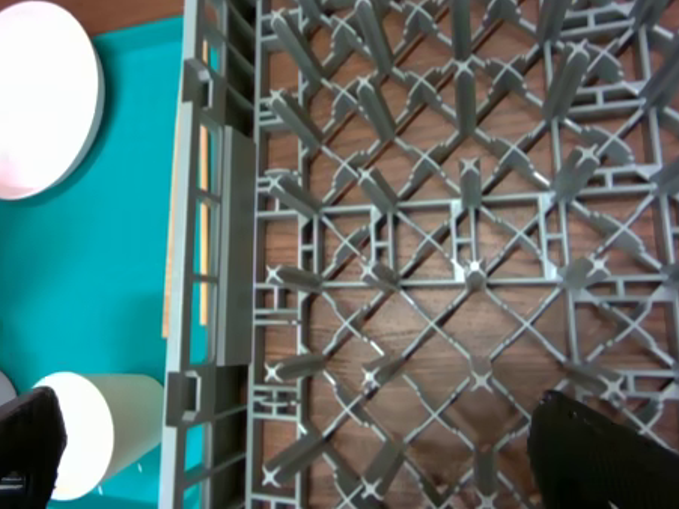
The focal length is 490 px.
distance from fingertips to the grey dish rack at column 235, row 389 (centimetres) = 25.9
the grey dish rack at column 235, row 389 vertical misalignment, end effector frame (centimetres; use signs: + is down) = 16.7
